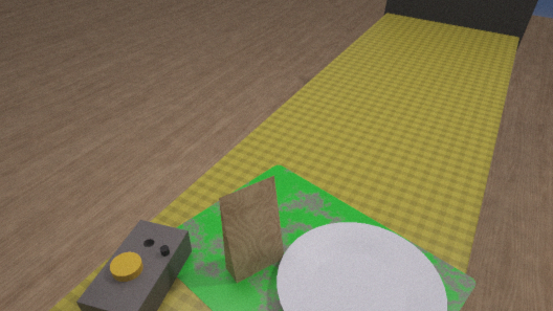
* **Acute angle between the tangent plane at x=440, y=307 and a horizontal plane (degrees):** 23
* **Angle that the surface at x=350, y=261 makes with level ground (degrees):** 0
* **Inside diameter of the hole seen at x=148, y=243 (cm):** 1.7
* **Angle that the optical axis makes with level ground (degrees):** 36
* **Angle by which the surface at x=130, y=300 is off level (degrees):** 0
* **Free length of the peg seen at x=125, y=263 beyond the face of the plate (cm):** 1.3
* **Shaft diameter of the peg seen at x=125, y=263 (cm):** 4.3
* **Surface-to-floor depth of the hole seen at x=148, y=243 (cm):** 1.2
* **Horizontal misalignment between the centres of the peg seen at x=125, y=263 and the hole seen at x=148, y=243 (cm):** 5.3
